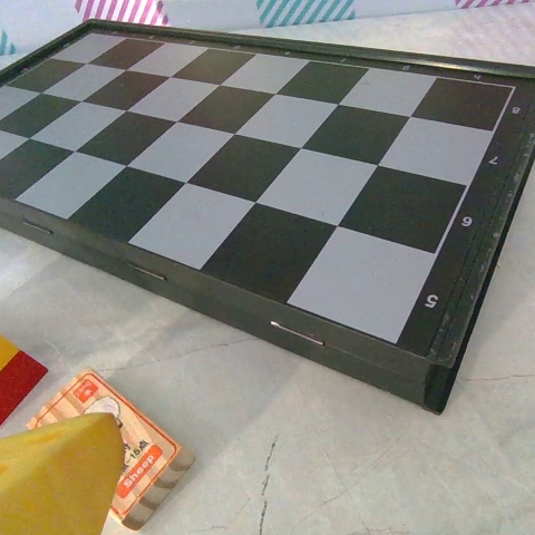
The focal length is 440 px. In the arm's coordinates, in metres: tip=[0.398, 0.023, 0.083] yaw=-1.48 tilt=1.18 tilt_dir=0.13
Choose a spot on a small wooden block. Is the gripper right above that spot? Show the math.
Small wooden block: at (148, 466)
Where the gripper would land: (358, 513)
Error right in the picture ≈ -0.071 m
Error up in the picture ≈ 0.013 m
Picture right, in the arm's axes = (cos(yaw), sin(yaw)) = (cos(-1.48), sin(-1.48)) = (0.091, -0.996)
Picture up, in the arm's axes = (-sin(yaw), cos(yaw)) = (0.996, 0.091)
Move = error right × picture right + error up × picture up = -0.071 × (0.091, -0.996) + 0.013 × (0.996, 0.091) = (0.006, 0.072) m
New position = tip + move = (0.398, 0.023) + (0.006, 0.072) = (0.404, 0.095) m
Length of the move = √(0.006² + 0.072²) = 0.072 m
Lined up (within 0.02 m)? 0.072 ≥ 0.02, so no
